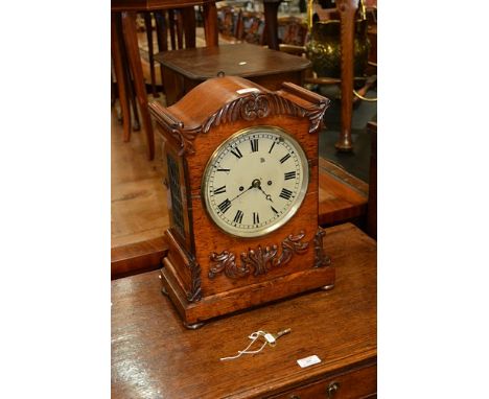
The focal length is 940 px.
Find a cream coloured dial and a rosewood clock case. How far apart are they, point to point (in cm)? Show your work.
Cream coloured dial: pixel (255, 181), depth ≈ 169.2 cm
Rosewood clock case: pixel (193, 233), depth ≈ 169.0 cm
Gap in the image plane ≈ 14.6 cm
Depth gap = 169.2 - 169.0 = 0.2 cm
Total distance = sqrt(gap in the image plane^2 + depth gap^2) = sqrt(14.6^2 + 0.2^2) = 14.6 cm
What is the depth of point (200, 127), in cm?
162.2
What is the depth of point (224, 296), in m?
1.742
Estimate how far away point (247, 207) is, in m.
1.705
